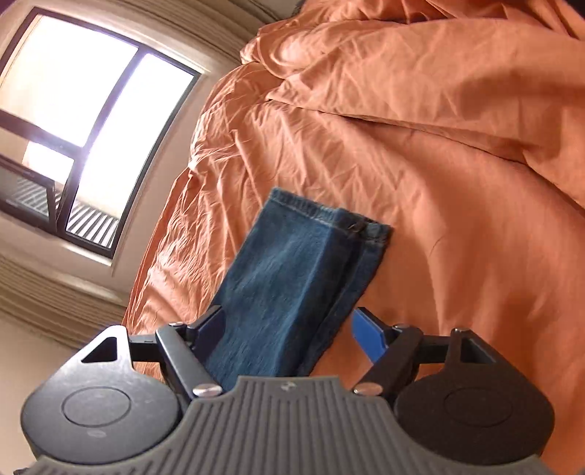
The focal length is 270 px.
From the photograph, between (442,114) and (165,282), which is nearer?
(442,114)

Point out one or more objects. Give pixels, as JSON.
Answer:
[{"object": "hem", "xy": [329, 216]}]

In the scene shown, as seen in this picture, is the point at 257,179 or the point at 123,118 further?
the point at 123,118

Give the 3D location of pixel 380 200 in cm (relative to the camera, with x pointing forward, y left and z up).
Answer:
(20.0, -6.7, 3.6)

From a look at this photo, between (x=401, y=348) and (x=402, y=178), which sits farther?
(x=402, y=178)

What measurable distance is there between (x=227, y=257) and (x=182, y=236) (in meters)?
0.328

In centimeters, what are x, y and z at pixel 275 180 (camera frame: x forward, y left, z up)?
(35.7, 2.4, 8.9)

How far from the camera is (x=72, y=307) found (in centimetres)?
124.8

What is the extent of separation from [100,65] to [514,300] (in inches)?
78.74

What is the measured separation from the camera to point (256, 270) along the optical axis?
0.942 ft

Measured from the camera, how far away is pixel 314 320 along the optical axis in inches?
8.03

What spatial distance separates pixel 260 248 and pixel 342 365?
0.160 metres

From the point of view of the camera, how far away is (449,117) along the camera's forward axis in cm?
13.9

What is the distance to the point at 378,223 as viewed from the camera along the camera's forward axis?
0.198 m

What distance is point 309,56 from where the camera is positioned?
12.88 inches

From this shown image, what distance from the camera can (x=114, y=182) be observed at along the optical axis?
144.9 cm

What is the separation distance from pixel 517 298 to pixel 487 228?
1.75 inches

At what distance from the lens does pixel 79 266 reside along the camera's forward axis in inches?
54.26
